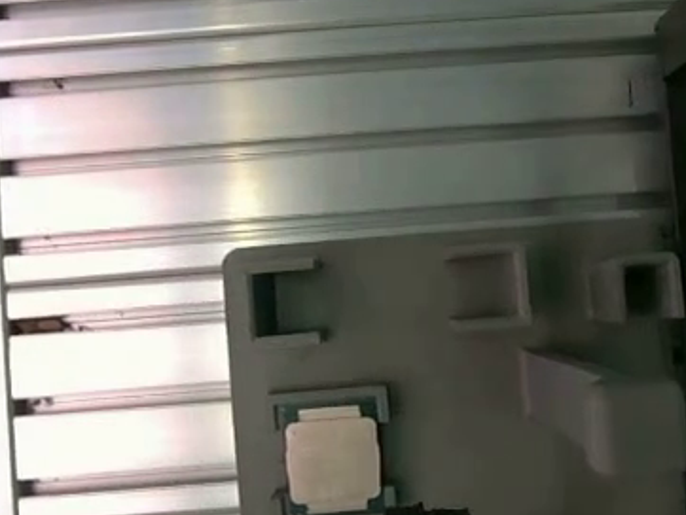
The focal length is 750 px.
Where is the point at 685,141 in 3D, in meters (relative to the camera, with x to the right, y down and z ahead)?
(0.165, -0.056, 0.352)

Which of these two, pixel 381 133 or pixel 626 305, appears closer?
pixel 626 305

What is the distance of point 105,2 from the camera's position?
383mm

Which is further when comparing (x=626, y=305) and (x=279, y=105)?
(x=279, y=105)

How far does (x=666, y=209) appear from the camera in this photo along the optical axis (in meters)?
0.370

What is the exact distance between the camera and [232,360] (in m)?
0.369

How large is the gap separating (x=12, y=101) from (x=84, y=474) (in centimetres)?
18.9

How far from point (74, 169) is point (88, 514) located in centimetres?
17.1

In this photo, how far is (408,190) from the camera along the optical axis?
37.5 centimetres

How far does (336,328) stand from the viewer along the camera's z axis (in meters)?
0.367

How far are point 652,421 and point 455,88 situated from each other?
0.680 feet

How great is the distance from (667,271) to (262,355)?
0.193 metres

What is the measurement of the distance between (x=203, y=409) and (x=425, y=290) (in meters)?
0.124

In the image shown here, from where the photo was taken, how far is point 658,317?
34.0 centimetres

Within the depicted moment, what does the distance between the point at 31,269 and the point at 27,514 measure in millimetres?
120

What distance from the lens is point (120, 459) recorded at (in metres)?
0.375

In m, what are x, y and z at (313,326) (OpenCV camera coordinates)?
(-0.014, 0.034, 0.367)

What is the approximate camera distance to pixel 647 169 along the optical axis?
1.220 ft

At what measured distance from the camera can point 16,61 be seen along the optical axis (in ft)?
1.256

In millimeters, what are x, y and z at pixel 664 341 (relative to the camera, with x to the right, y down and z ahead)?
(159, 42, 363)

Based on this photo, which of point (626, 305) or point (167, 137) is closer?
point (626, 305)
